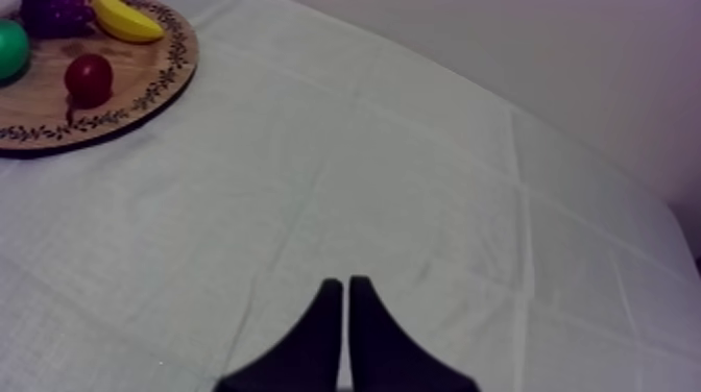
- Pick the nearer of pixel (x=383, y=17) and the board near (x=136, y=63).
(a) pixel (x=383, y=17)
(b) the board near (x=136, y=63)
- (b)
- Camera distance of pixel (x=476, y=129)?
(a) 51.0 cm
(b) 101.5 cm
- (a)
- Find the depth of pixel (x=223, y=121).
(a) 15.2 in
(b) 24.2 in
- (a)
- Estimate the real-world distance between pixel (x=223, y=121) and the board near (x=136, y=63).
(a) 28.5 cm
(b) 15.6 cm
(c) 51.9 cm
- (b)
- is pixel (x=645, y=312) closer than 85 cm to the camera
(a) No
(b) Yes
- (b)
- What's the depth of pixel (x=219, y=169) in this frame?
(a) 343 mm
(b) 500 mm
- (a)
